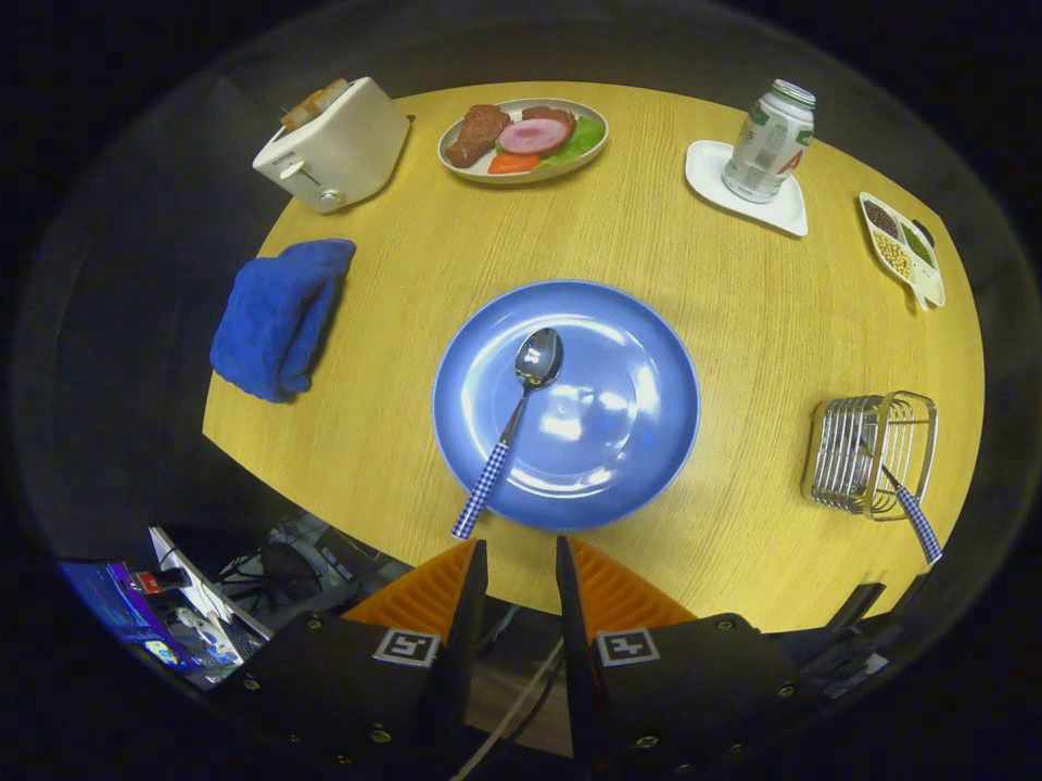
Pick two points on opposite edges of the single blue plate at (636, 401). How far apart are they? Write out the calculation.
True size ≈ 20.6 cm
Edges: (432, 406), (699, 406)
Size in pixels = 699 - 432 = 267 px
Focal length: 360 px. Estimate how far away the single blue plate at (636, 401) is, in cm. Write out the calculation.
Distance from the camera = focal length · true size / size in pixels = 360 · 20.6 / 267 = 27.8 cm
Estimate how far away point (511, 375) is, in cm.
28.8
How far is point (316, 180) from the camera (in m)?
0.27
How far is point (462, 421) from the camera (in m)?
0.29
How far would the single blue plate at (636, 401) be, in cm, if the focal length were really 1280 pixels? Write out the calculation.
Distance from the camera = focal length · true size / size in pixels = 1280 · 20.6 / 267 = 98.8 cm
